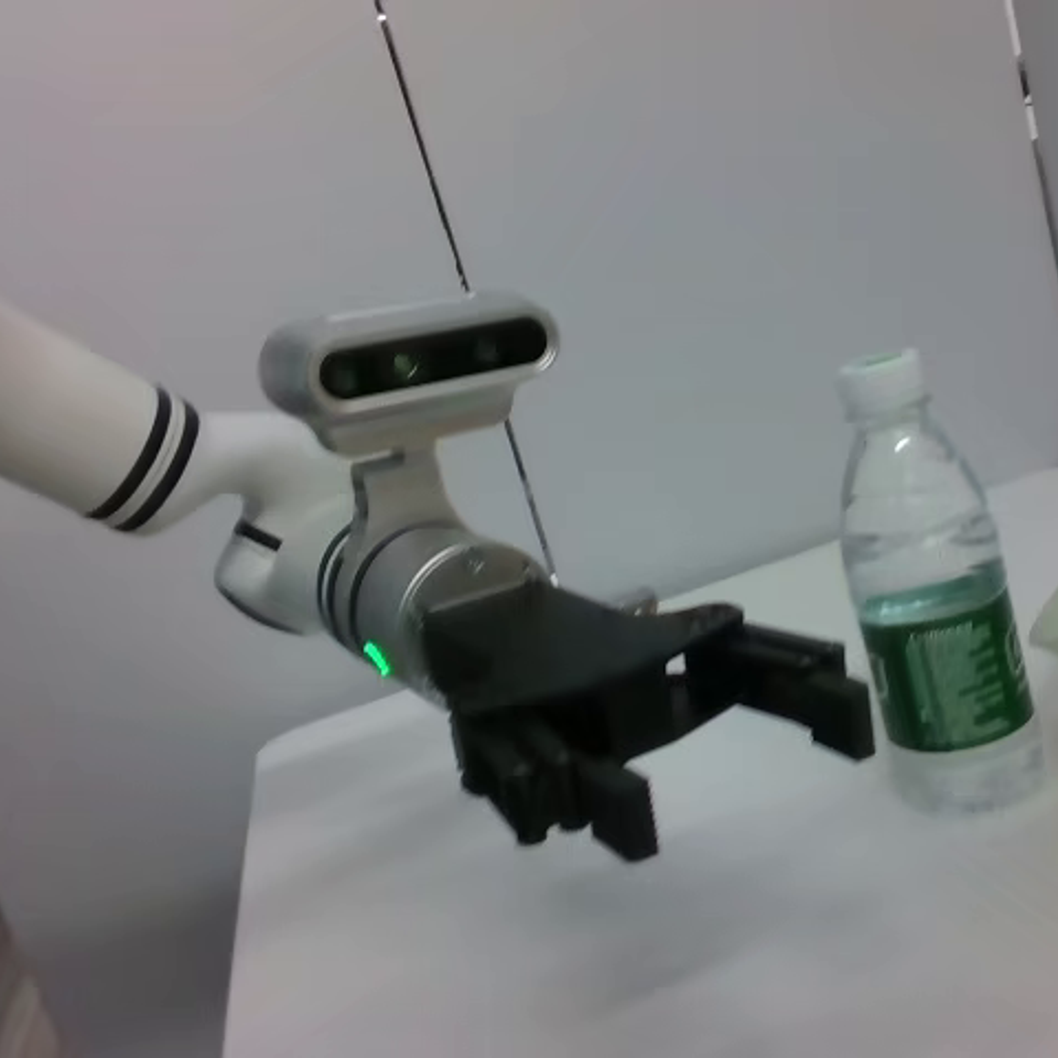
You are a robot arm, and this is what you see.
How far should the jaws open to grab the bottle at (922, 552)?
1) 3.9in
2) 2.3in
2) 2.3in
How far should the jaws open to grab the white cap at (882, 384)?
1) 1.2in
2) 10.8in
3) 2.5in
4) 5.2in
1) 1.2in
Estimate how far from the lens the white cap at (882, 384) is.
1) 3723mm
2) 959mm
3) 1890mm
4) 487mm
4) 487mm
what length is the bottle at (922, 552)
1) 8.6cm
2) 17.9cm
2) 17.9cm
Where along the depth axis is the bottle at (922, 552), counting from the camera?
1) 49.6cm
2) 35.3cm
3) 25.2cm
1) 49.6cm
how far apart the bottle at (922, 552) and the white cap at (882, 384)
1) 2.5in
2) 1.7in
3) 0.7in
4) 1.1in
1) 2.5in
